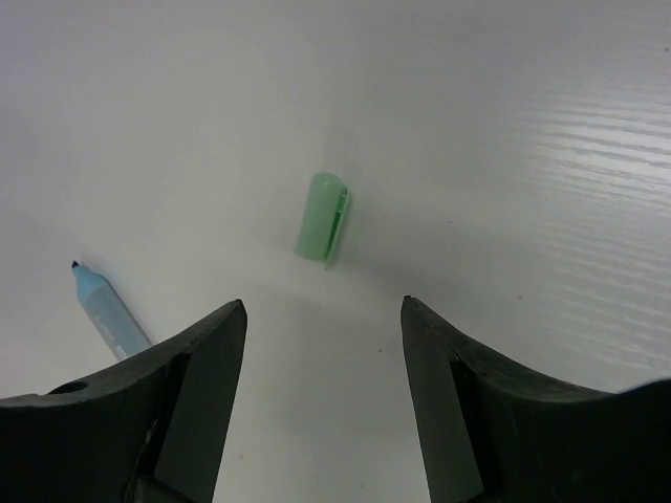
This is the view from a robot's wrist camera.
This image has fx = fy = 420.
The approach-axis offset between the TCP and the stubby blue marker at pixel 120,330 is 4.9cm.
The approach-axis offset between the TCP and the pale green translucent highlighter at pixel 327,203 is 5.9cm.
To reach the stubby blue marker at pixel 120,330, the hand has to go left.
